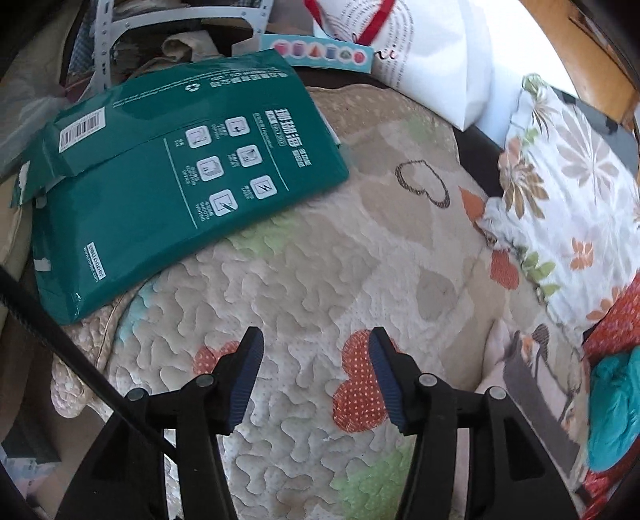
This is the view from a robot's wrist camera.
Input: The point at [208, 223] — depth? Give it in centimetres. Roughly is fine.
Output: approximately 18 cm
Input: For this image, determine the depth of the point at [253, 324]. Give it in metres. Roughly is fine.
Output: approximately 0.18 m
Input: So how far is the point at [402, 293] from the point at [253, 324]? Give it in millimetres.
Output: approximately 152 mm
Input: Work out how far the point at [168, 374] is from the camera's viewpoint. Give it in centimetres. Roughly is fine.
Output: approximately 15 cm
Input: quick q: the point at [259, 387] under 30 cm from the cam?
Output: yes
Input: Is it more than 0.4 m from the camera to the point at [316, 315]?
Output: no
